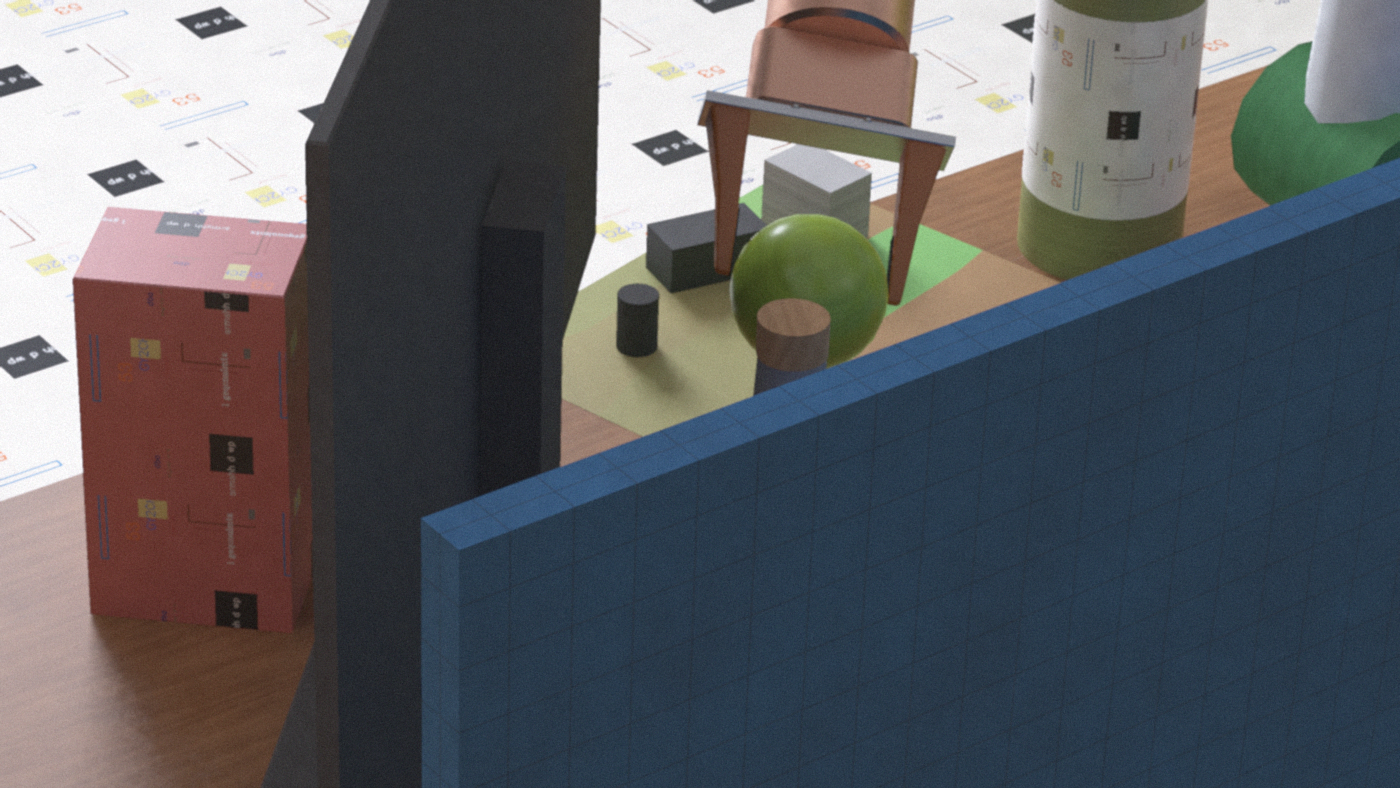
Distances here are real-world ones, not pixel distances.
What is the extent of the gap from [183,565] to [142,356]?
0.111 m

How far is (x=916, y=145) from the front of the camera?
75.27 inches

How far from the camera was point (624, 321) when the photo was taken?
2119 millimetres

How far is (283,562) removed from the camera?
1892 mm

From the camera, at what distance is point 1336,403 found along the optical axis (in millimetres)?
1437

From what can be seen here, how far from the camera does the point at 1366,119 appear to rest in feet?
6.454

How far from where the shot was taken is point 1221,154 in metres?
2.332

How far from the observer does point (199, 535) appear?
6.200 ft

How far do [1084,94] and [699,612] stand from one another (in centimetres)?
91.4

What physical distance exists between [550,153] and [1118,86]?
1.312 ft

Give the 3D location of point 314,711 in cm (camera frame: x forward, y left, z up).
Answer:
(184.6, 17.0, -14.0)

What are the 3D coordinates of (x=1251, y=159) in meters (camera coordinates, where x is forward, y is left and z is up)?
(2.020, -0.266, 0.113)

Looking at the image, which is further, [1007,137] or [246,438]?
[1007,137]

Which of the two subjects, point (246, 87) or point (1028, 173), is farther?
point (246, 87)

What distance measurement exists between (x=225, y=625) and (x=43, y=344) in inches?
78.50

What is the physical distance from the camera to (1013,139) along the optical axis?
4.263m

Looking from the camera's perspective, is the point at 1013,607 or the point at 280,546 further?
the point at 280,546
